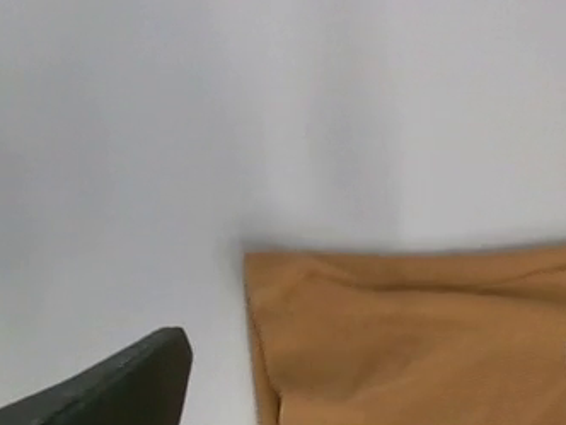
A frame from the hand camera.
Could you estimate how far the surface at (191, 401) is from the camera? 24.5cm
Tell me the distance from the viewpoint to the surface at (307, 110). 25.9cm
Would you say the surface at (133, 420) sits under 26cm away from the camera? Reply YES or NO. YES
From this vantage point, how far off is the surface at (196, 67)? 25.3cm
